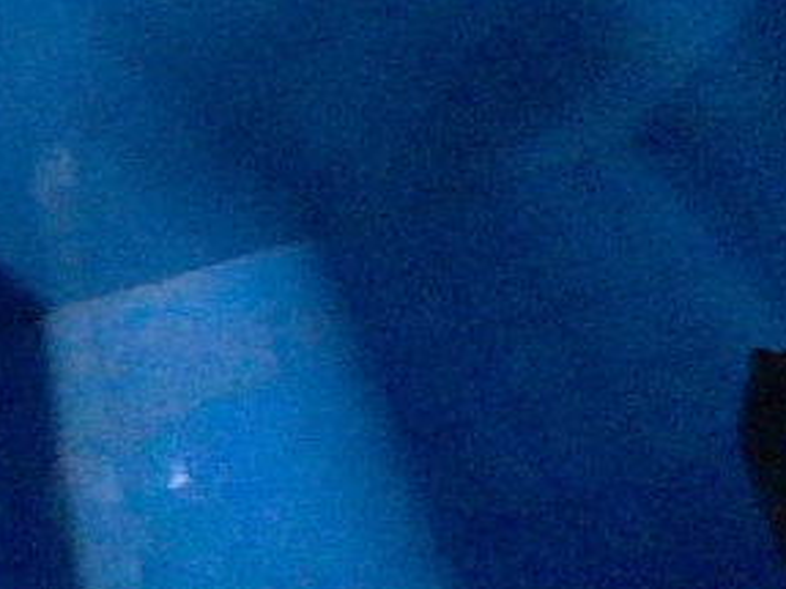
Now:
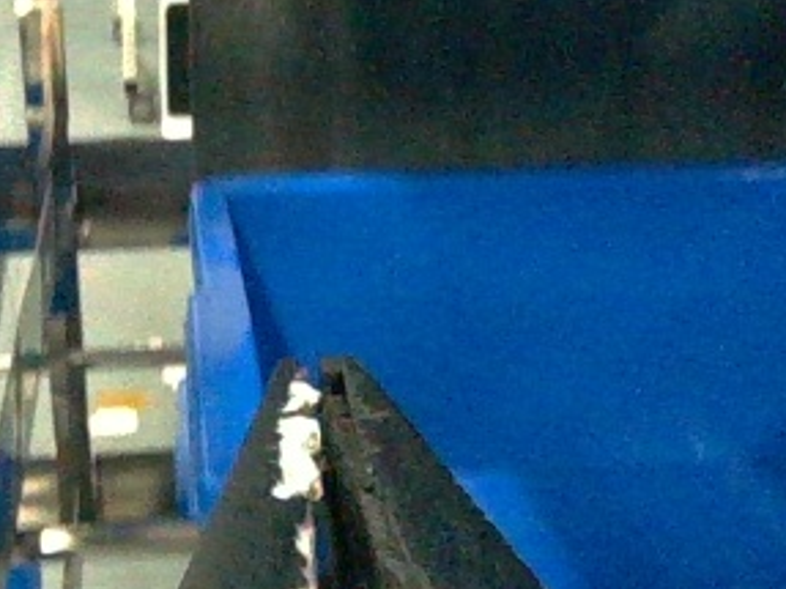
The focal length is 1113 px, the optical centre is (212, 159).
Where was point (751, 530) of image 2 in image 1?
[638, 265]
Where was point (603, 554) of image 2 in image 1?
[427, 361]
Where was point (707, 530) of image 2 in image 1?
[576, 280]
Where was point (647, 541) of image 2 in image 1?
[490, 321]
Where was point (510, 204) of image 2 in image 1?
out of view
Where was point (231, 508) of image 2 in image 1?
on the gripper
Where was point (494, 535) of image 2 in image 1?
on the gripper
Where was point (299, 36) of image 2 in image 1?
out of view
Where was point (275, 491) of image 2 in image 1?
on the gripper
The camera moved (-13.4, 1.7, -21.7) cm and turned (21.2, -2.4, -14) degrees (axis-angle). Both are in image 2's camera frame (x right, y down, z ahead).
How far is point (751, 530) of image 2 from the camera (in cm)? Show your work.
In image 1: (638, 265)
Lens distortion: small
With the camera's turn undone = (638, 265) rotated by (-21.2, 2.4, 14) degrees = (654, 849)
Shift in y = 849 - 530 = 319 px
Pixels from centre = 849 - 159 = 690 px
Depth = (focal length × move down - pixels from centre × move ahead) / shift = (1113 × 1.7 - 690 × (-21.7)) / 319 = (1892.1 - (-14973)) / 319 = 16865.1 / 319 = 52.9 cm
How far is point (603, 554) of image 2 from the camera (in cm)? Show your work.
In image 1: (427, 361)
Lens distortion: small
With the camera's turn undone = (427, 361) rotated by (-21.2, 2.4, 14) degrees = (394, 906)
Shift in y = 906 - 554 = 352 px
Pixels from centre = 906 - 159 = 747 px
Depth = (focal length × move down - pixels from centre × move ahead) / shift = (1113 × 1.7 - 747 × (-21.7)) / 352 = (1892.1 - (-16209.9)) / 352 = 18102 / 352 = 51.4 cm
